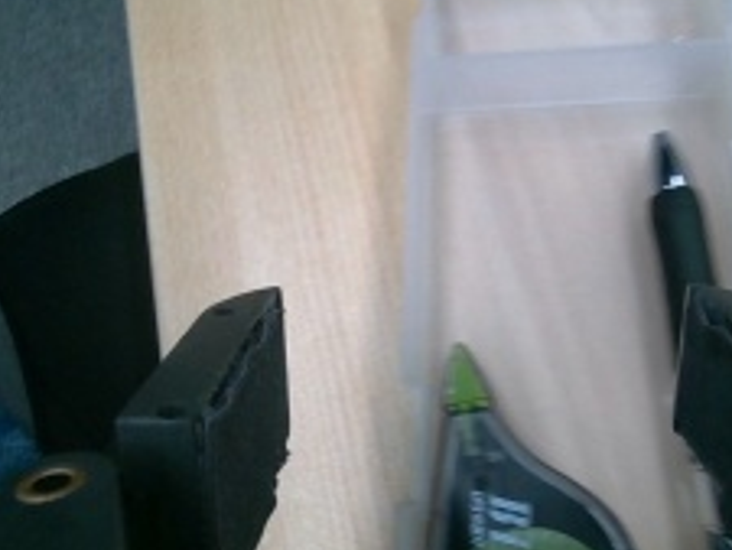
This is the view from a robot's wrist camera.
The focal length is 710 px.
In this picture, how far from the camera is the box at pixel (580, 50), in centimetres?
17.2 centimetres
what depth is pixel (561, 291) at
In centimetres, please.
15.1 centimetres
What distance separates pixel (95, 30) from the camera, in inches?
44.7 inches
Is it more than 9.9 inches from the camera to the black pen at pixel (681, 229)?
Nope
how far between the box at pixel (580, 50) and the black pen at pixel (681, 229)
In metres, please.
0.058 metres
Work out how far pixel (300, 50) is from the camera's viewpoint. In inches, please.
7.5 inches
